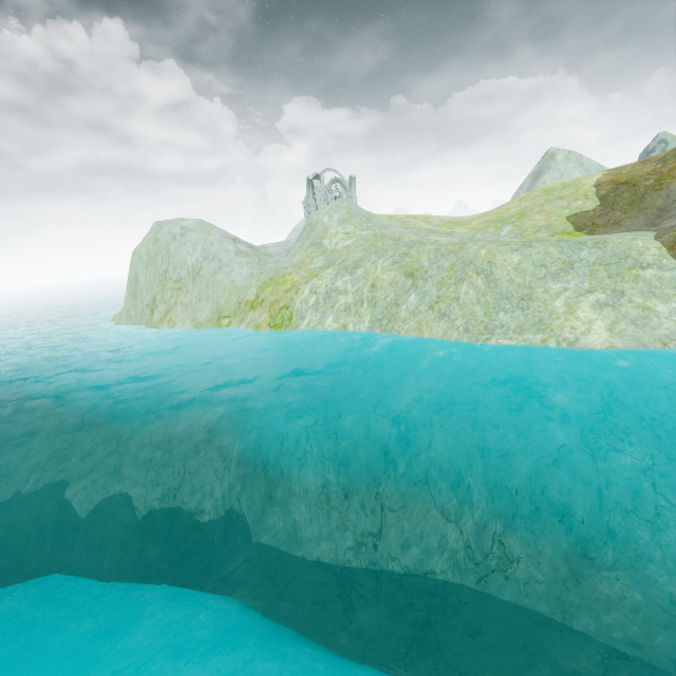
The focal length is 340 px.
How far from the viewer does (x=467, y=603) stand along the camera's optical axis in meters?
10.1

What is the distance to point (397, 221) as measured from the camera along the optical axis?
1191 inches

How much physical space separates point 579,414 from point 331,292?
44.1 feet

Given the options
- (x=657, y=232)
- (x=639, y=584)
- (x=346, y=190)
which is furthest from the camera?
(x=346, y=190)

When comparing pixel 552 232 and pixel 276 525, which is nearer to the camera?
pixel 276 525

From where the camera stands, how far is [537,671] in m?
7.59

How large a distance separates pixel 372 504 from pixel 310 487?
248 cm

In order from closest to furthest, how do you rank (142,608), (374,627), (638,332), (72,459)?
(142,608) → (374,627) → (638,332) → (72,459)

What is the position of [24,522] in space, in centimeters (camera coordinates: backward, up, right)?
(-1708, -931, -1582)

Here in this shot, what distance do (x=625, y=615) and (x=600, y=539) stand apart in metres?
1.60

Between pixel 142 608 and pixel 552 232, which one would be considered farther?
pixel 552 232

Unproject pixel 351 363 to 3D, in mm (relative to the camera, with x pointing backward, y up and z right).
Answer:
(-16984, -1300, 663)

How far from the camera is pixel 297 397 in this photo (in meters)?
16.3

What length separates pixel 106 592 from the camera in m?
7.18

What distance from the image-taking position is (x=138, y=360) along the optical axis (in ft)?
79.5

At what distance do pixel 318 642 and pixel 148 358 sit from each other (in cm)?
2155

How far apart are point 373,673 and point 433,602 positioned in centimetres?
632

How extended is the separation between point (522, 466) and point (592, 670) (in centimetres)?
457

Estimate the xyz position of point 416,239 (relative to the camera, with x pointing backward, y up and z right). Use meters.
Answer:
(-22.53, 6.58, 5.25)

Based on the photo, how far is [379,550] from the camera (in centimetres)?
1196

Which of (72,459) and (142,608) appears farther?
(72,459)

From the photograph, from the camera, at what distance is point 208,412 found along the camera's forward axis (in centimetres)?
1955

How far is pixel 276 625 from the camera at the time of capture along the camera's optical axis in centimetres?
703
